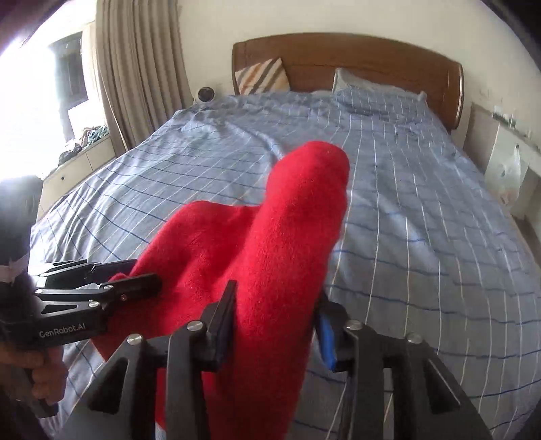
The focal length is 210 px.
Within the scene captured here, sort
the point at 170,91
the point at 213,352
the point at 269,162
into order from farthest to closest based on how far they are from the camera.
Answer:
1. the point at 170,91
2. the point at 269,162
3. the point at 213,352

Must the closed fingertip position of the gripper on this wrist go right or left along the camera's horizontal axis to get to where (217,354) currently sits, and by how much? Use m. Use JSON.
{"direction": "left", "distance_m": 0.021}

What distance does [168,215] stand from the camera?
0.337m

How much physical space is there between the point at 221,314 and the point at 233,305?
0.011 metres

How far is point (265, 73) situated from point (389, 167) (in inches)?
51.20

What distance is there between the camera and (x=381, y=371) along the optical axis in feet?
0.160

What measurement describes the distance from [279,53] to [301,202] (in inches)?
64.67

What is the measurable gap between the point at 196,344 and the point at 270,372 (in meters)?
0.034

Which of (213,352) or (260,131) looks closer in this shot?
(213,352)

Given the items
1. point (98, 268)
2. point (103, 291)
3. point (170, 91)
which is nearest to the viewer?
point (103, 291)

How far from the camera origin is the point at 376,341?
6.2 centimetres

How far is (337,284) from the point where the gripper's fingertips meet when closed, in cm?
11.5

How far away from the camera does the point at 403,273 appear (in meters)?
0.215

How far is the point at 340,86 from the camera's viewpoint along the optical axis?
0.982m

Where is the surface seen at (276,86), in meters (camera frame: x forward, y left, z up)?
(1.233, -0.026, 1.046)

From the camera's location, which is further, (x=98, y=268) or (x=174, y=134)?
(x=174, y=134)

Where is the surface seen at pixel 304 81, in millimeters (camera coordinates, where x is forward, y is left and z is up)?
(1188, -226, 1073)

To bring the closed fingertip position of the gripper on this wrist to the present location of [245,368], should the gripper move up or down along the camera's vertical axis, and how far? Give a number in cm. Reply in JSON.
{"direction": "down", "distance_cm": 2.1}

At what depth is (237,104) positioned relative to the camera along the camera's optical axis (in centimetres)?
93.1

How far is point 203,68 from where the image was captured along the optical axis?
1.489m

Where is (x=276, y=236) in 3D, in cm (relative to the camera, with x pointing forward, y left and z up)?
(10.0, -0.1, -0.2)

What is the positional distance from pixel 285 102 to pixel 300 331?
1102mm

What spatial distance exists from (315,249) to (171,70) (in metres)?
2.379

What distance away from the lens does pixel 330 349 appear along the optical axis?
66 millimetres

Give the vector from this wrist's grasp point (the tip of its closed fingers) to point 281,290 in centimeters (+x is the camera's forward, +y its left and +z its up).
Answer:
(-4.2, -0.2, 1.1)

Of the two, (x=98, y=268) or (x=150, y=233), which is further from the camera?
(x=150, y=233)

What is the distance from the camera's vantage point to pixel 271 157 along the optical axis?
473 mm
